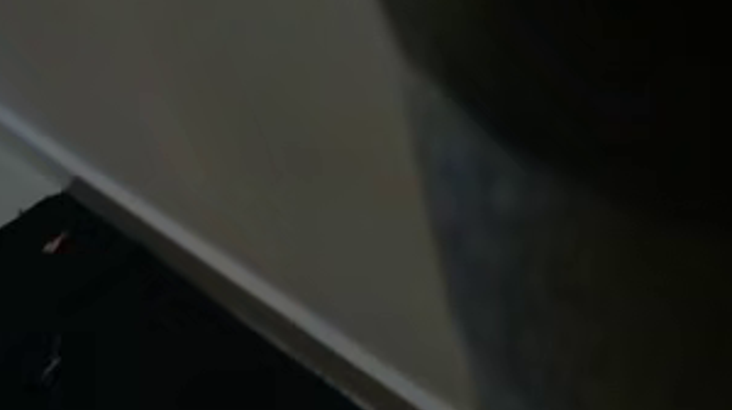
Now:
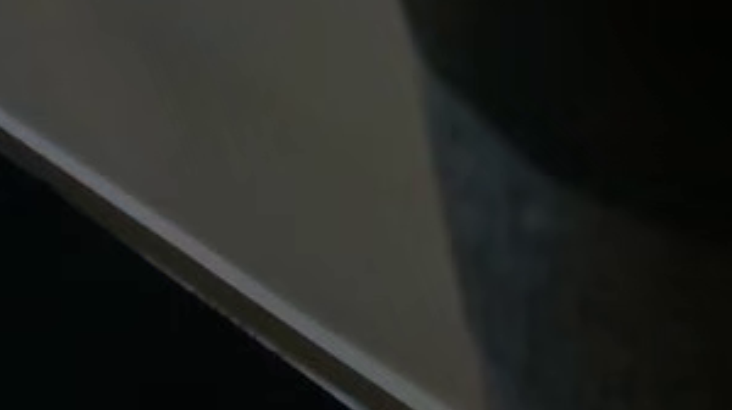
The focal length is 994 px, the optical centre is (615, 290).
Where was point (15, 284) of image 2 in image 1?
[115, 344]
